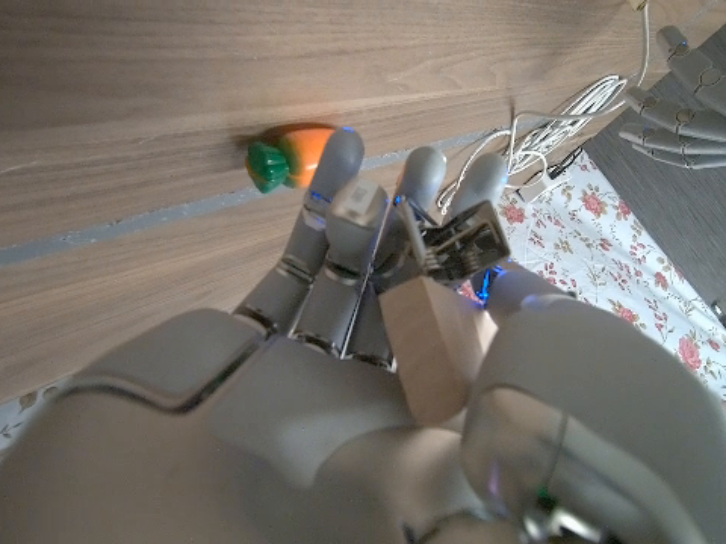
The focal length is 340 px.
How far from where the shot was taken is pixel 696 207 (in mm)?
1545

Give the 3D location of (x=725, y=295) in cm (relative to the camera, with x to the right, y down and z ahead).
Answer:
(179.7, 10.7, 154.7)

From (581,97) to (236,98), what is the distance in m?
0.546

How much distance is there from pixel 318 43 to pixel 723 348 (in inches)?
49.21

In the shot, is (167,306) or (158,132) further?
(167,306)

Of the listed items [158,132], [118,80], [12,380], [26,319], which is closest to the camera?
[118,80]

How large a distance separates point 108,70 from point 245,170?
109 mm

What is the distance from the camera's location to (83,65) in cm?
15.9

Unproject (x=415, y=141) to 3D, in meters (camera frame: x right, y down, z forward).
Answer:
(0.059, -0.133, 0.372)

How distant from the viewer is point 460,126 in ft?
1.309

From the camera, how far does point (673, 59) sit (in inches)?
11.18

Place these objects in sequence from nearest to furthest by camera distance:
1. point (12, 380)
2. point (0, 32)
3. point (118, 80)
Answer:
point (0, 32) < point (118, 80) < point (12, 380)

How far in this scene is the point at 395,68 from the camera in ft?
0.855

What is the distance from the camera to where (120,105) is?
0.181 m

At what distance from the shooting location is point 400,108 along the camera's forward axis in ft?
1.000

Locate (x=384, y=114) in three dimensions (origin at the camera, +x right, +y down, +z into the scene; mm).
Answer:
(21, -129, 302)

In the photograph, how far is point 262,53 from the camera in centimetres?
19.6

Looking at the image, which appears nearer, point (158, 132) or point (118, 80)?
point (118, 80)

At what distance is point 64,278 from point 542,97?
21.83 inches

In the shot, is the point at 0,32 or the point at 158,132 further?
the point at 158,132

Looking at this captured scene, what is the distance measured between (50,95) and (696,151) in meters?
0.475

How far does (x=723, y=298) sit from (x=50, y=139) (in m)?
2.395

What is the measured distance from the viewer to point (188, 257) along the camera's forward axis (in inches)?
13.11
